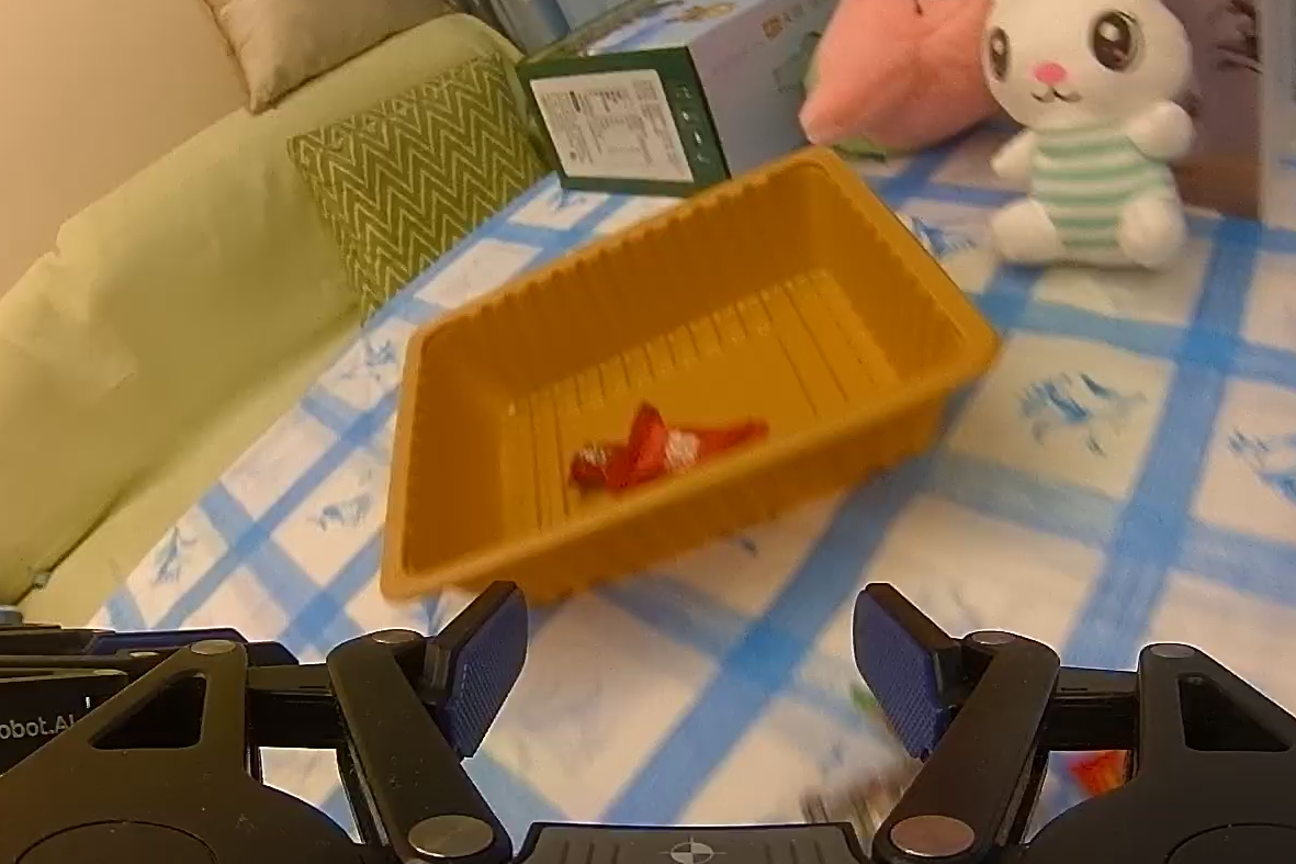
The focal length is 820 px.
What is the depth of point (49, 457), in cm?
117.8
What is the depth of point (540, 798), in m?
0.299
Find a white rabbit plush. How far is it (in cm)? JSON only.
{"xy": [1085, 52], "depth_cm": 34.2}
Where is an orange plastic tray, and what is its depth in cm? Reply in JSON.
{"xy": [780, 300], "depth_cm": 47.6}
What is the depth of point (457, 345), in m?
0.479
